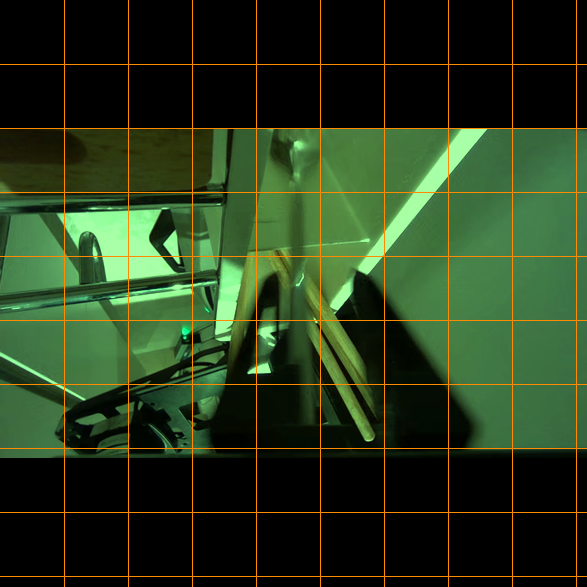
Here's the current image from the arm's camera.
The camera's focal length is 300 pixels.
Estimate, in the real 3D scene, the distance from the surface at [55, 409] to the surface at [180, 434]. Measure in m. approx. 0.337 metres
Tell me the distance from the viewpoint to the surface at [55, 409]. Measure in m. approx. 0.572 metres
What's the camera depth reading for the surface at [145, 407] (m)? approx. 0.388 metres
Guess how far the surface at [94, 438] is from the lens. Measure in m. approx. 0.377 metres
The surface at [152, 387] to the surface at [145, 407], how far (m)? approx. 0.034 metres
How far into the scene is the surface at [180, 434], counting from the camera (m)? approx. 0.422 metres
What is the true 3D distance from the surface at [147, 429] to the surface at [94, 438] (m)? approx. 0.066 metres
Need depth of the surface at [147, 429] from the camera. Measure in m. approx. 0.386 metres
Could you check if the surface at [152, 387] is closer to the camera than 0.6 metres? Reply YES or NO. YES
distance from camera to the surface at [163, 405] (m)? approx. 0.392 metres
